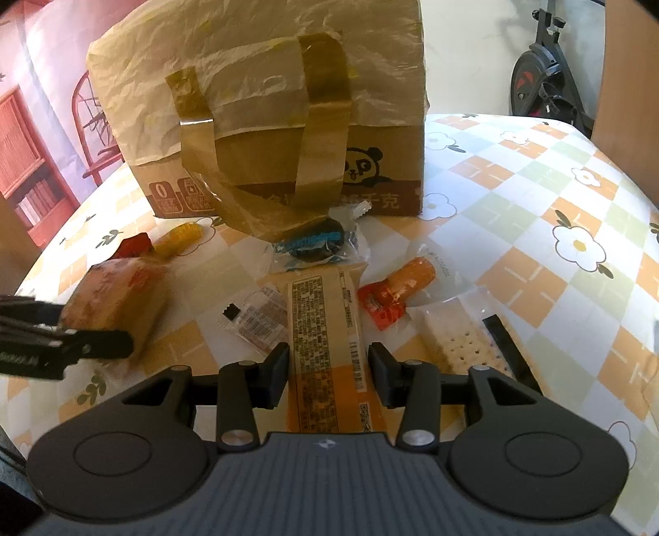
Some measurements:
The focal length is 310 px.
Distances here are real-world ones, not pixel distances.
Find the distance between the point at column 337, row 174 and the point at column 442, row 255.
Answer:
9.8 cm.
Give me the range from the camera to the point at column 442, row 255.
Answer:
21.6 cm.
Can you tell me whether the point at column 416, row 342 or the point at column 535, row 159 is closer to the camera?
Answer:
The point at column 416, row 342.
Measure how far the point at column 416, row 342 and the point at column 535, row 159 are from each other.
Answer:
28.7 cm.
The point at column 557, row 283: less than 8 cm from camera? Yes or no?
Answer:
No.
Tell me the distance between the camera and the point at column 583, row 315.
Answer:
15.7 cm.
